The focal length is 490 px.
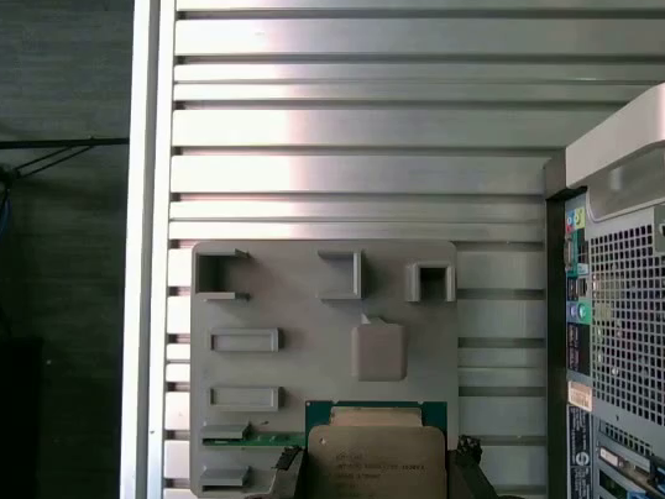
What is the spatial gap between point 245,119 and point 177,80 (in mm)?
70

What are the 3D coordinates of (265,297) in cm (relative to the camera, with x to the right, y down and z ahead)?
(-5.5, 3.9, 40.3)

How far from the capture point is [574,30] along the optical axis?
16.24 inches

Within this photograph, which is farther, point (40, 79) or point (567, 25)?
point (40, 79)

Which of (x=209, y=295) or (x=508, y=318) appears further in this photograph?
(x=508, y=318)

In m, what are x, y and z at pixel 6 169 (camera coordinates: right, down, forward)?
(-0.797, -0.195, 1.223)

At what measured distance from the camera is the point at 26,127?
1.353m

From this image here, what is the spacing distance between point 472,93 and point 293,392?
290 mm

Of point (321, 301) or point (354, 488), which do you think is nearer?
point (354, 488)

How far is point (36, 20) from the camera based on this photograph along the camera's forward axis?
4.535ft

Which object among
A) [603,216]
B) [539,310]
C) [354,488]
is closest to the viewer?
[354,488]

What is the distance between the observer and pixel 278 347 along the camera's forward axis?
389mm

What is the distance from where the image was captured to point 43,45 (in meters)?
1.373

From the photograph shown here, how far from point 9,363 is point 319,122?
1121mm

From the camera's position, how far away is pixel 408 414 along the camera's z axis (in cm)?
16.2

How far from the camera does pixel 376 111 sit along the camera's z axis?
0.418 m

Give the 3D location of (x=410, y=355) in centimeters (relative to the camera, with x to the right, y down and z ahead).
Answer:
(6.4, 8.5, 39.1)

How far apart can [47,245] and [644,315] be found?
4.577ft

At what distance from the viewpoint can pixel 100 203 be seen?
1.313 metres

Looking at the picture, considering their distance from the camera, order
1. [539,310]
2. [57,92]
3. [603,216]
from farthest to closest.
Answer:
[57,92], [539,310], [603,216]

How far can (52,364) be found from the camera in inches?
49.95

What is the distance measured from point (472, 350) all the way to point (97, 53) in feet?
4.473

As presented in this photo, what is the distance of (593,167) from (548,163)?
0.078 m
